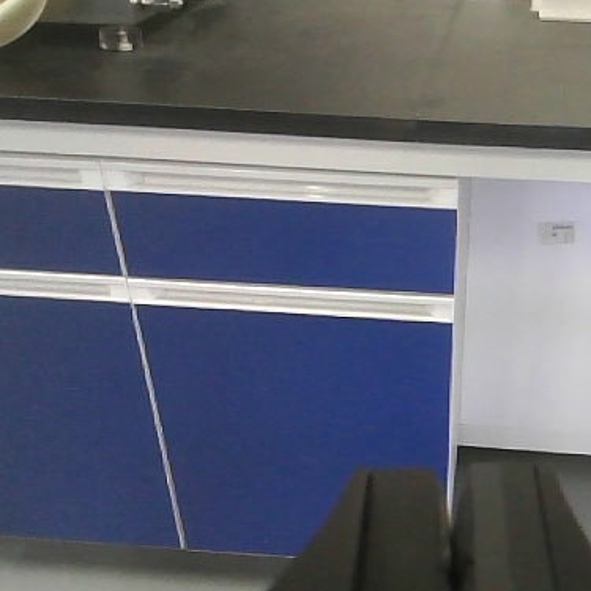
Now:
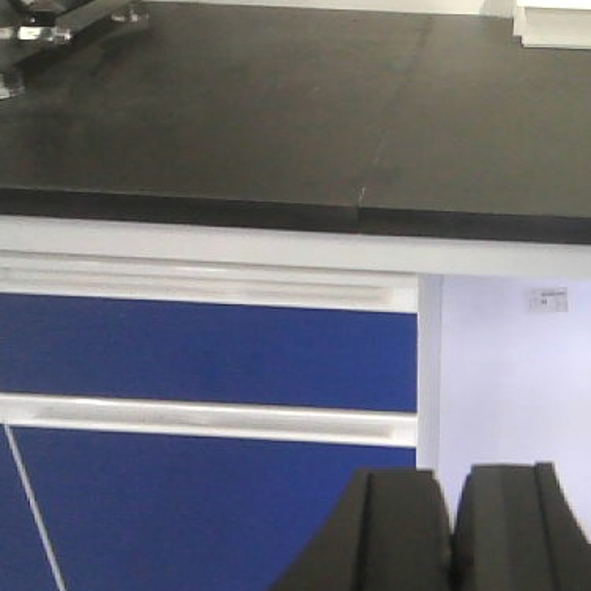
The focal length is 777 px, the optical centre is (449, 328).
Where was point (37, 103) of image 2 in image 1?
[154, 54]
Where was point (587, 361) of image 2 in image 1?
[590, 287]
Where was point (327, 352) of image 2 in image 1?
[384, 242]
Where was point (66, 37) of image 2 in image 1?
[179, 2]
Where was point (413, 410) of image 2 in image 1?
[451, 292]
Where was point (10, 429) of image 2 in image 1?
[135, 308]
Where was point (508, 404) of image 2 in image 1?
[523, 325]
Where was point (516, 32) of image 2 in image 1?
[533, 8]
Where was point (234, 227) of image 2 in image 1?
[319, 138]
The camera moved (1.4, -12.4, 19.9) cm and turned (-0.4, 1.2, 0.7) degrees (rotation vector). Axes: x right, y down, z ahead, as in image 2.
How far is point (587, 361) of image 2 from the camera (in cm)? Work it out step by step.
Same point in image 1: (590, 287)
Lens distortion: small
With the camera's turn undone = (590, 287) rotated by (0.4, -1.2, -0.7) degrees = (573, 280)
Disparity in y = 280 - 361 = -81 px
Pixels from centre = 280 - 328 = -48 px
Depth = (focal length · move down - pixels from centre · move ahead) / disparity = (777 · (-12.4) - (-48) · 19.9) / (-81) = (-9634.8 - (-955.2)) / (-81) = -8679.6 / (-81) = 107.2 cm
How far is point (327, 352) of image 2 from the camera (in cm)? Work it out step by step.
Same point in image 1: (384, 242)
Lens distortion: small
With the camera's turn undone = (384, 242) rotated by (0.4, -1.2, -0.7) degrees = (366, 237)
Disparity in y = 237 - 352 = -115 px
Pixels from centre = 237 - 328 = -91 px
Depth = (focal length · move down - pixels from centre · move ahead) / disparity = (777 · (-12.4) - (-91) · 19.9) / (-115) = (-9634.8 - (-1810.9)) / (-115) = -7823.9 / (-115) = 68.0 cm
